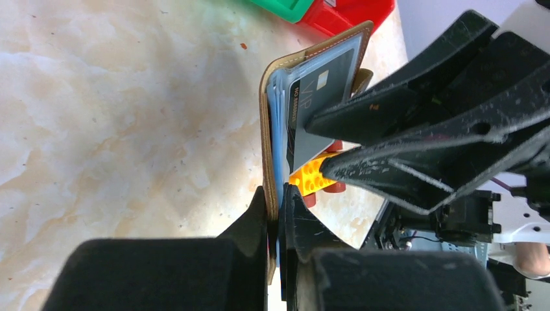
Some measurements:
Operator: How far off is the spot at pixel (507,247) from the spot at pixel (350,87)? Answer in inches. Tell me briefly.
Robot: Best guess: 57.0 in.
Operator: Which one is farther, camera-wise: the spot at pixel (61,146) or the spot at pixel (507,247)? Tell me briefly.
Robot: Looks like the spot at pixel (507,247).
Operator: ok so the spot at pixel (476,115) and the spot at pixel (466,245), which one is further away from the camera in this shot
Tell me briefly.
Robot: The spot at pixel (466,245) is farther.
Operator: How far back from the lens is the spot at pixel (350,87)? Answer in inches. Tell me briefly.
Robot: 7.5 in from the camera.
